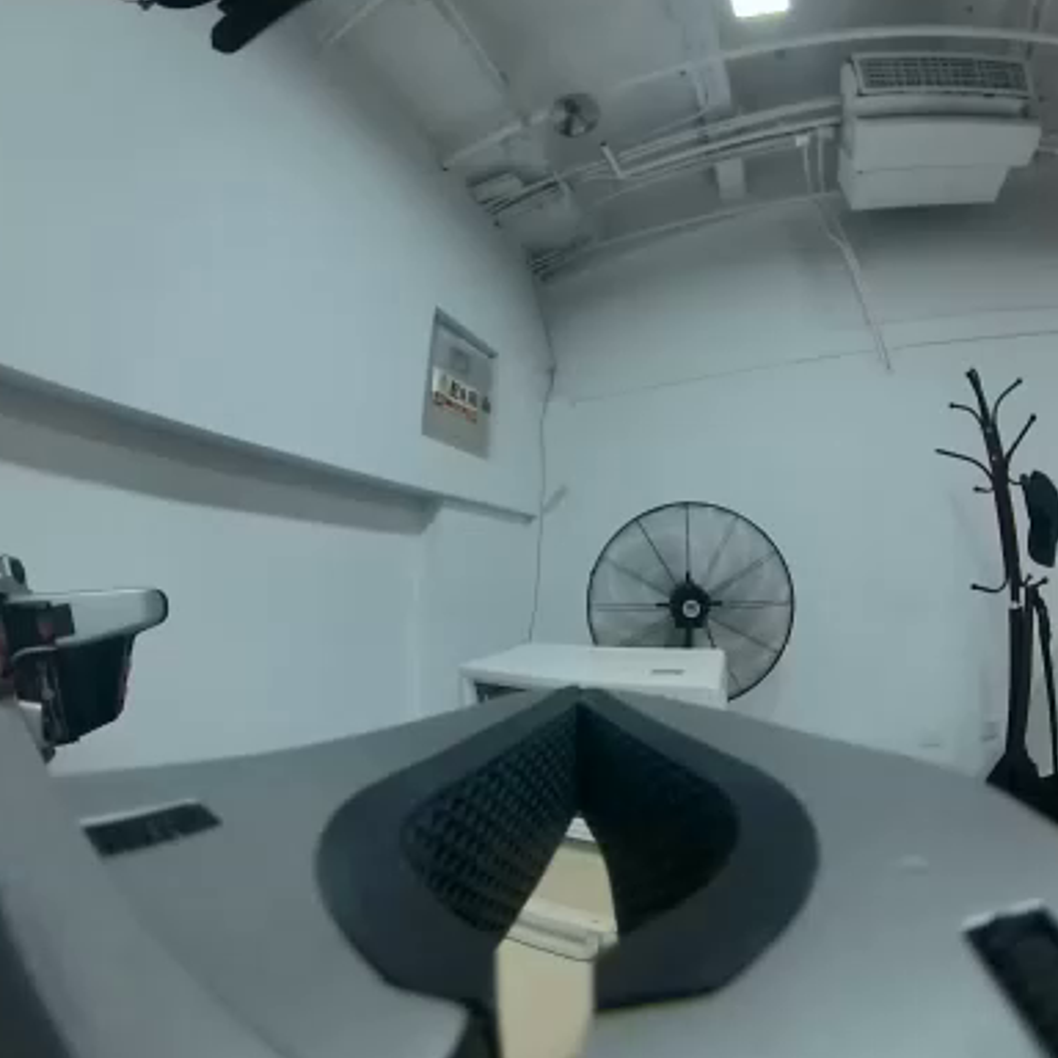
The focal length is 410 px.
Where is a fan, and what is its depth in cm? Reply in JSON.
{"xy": [690, 577], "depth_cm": 151.9}
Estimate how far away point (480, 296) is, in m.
1.901
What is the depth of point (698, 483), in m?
1.917
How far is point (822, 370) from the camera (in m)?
1.760
